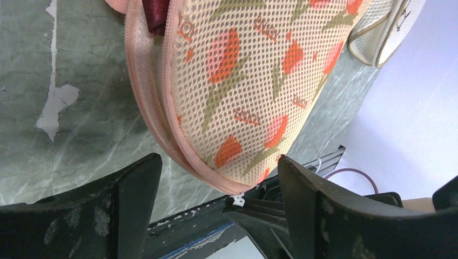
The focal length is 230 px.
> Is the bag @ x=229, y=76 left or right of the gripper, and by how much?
7 mm to the right
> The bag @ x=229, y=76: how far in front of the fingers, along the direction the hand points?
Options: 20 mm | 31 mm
20 mm
